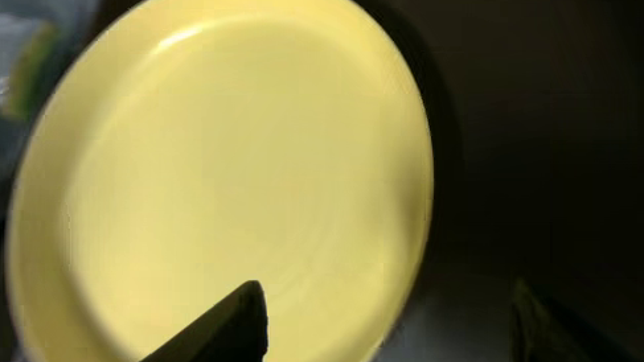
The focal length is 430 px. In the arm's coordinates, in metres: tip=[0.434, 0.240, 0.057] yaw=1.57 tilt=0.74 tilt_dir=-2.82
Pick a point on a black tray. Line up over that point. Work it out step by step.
Black tray: pixel (602, 44)
Going straight down, the gripper lands at: (427, 304)
Offset right in the image: about 0.068 m
Offset up in the image: about 0.093 m
Image right, in the arm's axes = (cos(yaw), sin(yaw)) = (cos(1.57), sin(1.57)) = (0.001, 1.000)
Image up, in the arm's axes = (-sin(yaw), cos(yaw)) = (-1.000, 0.001)
Move = offset right * image right + offset up * image up = 0.068 * (0.001, 1.000) + 0.093 * (-1.000, 0.001) = (-0.093, 0.068) m
Goal = tip + move = (0.434, 0.240) + (-0.093, 0.068) = (0.341, 0.308) m
Length of the move = sqrt((-0.093)^2 + 0.068^2) = 0.115 m
Lined up to begin with (within 0.02 m)? 0.115 >= 0.02, so no
